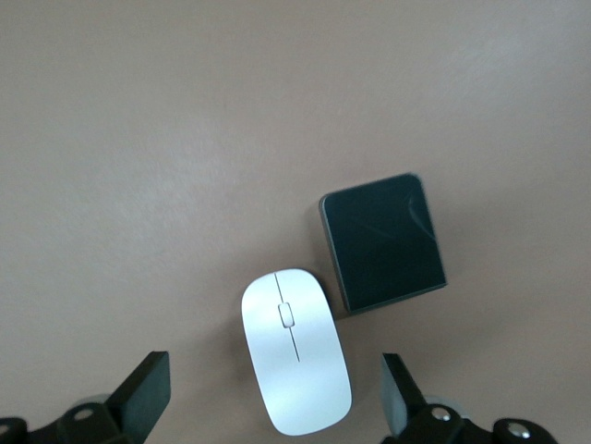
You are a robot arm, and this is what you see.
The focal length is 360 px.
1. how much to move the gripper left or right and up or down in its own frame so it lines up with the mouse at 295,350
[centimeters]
0.9 centimeters right, 2.0 centimeters down
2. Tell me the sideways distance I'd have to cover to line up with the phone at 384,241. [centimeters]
6.8 centimeters right
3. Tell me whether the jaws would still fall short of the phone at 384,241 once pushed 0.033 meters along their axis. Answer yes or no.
yes
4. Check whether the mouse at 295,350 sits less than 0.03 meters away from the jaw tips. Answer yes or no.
no
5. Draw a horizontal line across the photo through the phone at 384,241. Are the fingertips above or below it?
below
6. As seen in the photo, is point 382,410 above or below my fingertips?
below
